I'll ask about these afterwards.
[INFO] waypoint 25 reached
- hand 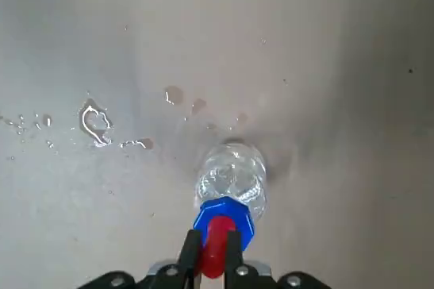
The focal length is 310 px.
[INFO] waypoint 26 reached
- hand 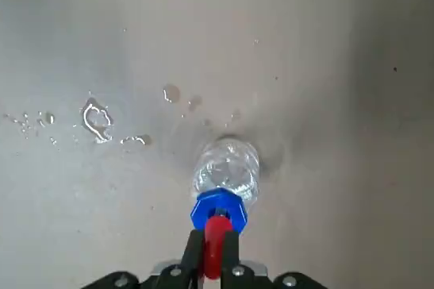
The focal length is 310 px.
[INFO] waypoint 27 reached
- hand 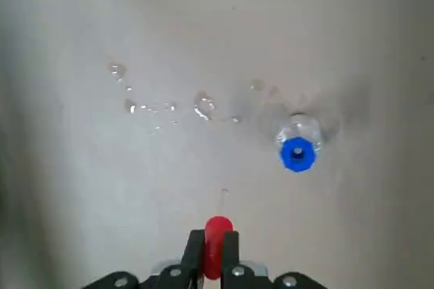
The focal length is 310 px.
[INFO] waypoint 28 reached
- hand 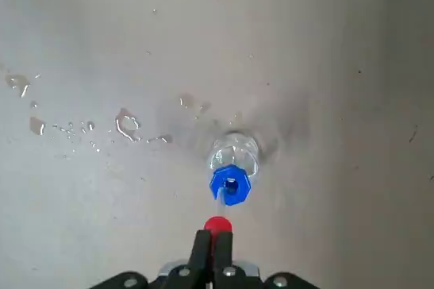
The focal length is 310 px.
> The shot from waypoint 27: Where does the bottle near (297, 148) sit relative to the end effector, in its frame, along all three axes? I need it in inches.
Right 3 inches, up 1 inch and forward 7 inches
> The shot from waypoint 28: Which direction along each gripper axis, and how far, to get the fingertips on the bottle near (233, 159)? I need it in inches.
Right 0 inches, up 1 inch and forward 6 inches
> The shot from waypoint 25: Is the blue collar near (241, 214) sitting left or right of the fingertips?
Right
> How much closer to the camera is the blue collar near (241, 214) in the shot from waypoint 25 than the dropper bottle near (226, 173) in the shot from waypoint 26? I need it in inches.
2 inches
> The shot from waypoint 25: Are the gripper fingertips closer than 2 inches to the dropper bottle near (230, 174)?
No
